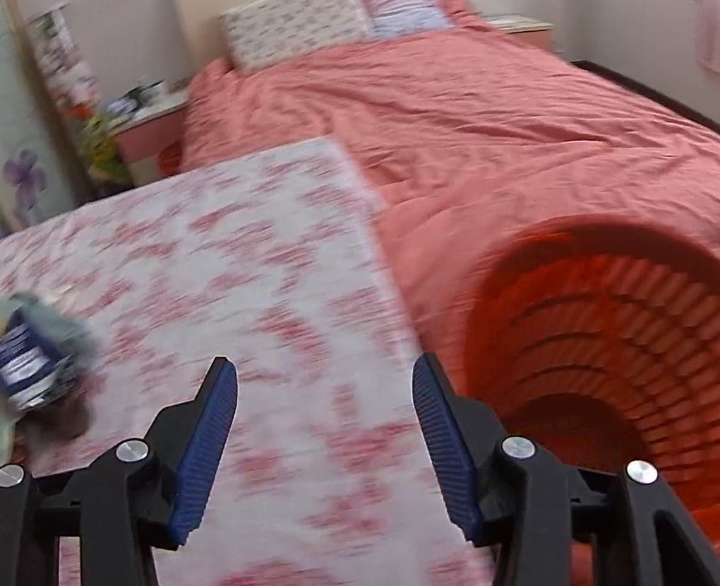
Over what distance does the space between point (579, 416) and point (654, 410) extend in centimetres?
9.3

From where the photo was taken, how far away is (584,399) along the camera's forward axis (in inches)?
16.91

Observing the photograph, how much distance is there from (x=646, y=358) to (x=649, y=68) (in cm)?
266.2

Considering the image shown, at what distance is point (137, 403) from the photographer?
0.802 ft

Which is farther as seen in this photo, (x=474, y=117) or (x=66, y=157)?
(x=66, y=157)

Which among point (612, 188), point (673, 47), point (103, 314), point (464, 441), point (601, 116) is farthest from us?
point (673, 47)

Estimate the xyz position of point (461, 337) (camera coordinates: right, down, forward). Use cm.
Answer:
(6.2, 2.8, 26.2)

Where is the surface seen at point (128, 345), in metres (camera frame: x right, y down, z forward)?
(-0.165, 0.040, 0.282)

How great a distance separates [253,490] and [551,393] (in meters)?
0.355

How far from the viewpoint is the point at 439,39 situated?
1.682 metres

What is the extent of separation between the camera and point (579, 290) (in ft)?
1.134

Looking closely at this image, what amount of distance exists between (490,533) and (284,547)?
14.2 cm

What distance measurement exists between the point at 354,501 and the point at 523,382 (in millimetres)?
284

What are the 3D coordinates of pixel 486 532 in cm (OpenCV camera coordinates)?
(2.3, 4.3, 6.7)

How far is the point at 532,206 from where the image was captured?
71.2 centimetres

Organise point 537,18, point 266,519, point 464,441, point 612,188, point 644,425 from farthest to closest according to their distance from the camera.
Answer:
point 537,18
point 612,188
point 644,425
point 266,519
point 464,441

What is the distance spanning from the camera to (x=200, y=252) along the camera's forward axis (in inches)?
13.85

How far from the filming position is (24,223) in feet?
4.759

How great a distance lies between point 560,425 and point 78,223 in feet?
1.989

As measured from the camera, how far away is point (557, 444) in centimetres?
43.1

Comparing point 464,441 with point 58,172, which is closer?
point 464,441

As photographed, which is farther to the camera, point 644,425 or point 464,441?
point 644,425

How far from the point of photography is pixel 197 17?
66.89 inches
